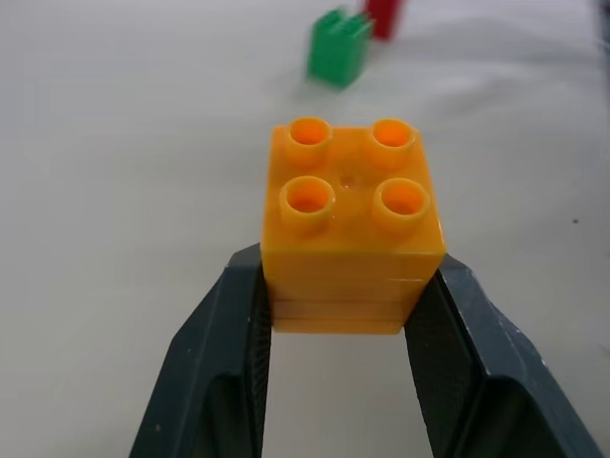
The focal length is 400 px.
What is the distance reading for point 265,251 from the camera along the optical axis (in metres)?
0.071

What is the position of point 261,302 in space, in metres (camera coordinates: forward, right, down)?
(0.077, -0.008, 0.014)

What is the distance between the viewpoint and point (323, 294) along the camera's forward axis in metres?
0.080

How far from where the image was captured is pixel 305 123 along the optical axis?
83 millimetres

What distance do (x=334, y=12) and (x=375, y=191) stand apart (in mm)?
236

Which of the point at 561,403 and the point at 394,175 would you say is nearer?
the point at 561,403

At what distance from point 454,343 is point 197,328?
0.141ft

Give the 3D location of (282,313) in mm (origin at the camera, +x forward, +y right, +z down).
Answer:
(86, -5, 18)

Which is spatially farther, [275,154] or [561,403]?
[275,154]

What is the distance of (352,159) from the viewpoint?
0.082m

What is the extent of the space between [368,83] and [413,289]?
23.6 cm

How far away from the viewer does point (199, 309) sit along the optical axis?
0.228 feet

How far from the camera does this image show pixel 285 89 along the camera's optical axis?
270 mm

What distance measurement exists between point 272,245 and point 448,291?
1.31 inches

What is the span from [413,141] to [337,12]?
23.0 cm

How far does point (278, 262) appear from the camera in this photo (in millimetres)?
73

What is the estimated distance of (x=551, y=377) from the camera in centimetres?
5.9

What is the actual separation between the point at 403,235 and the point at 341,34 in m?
0.227

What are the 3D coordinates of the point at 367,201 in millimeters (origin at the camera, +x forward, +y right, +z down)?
(76, 12, -5)

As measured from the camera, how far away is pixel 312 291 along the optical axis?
7.9 centimetres
